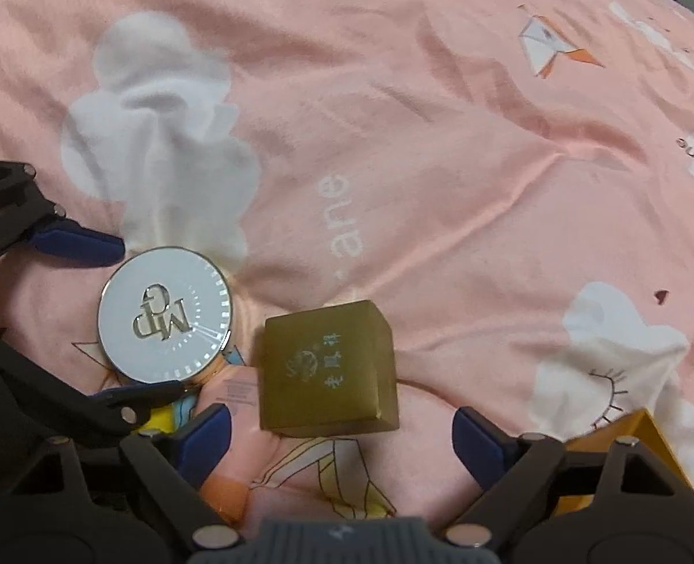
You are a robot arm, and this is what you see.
Depth of point (x=448, y=219) from the viewer in centimetres?
26.8 cm
Verify: point (x=517, y=99) has smaller depth from the camera than point (x=617, y=388). True or false?
false
Depth estimate for point (x=162, y=213), please. Answer in centimetres.
22.6 cm
camera to point (x=461, y=140) distance pls
Answer in centimetres.
26.4 cm
At what distance from the camera does point (x=381, y=362) appear in centimetres?
20.2 cm
What's the range from the camera to point (x=369, y=376) in centimetres?
19.2 cm
Roughly how far is point (x=369, y=376) from point (x=461, y=140) in the actual scene in centimetres?
16.6 cm
